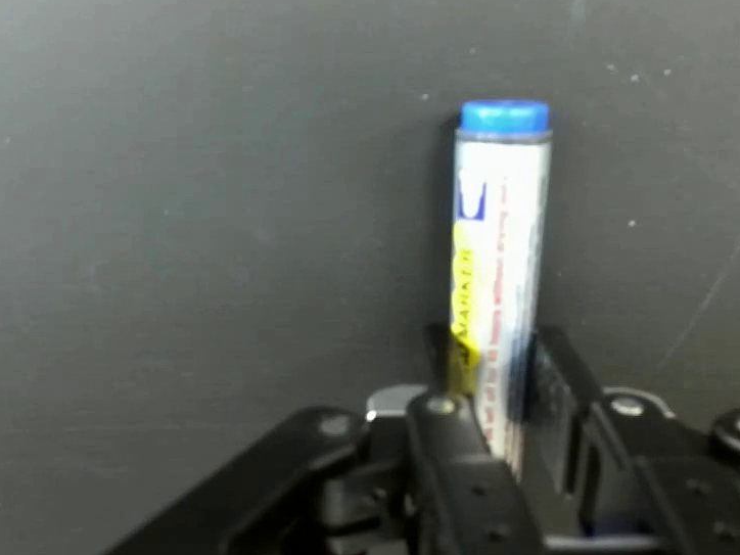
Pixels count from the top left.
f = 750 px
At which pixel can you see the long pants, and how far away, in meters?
Not found.
The point at (569, 535) closer than the point at (691, 143)? (Y/N)
N.
Where in the image do you see a marker, and how far from the camera (in meters)?
(502, 240), 0.154 m
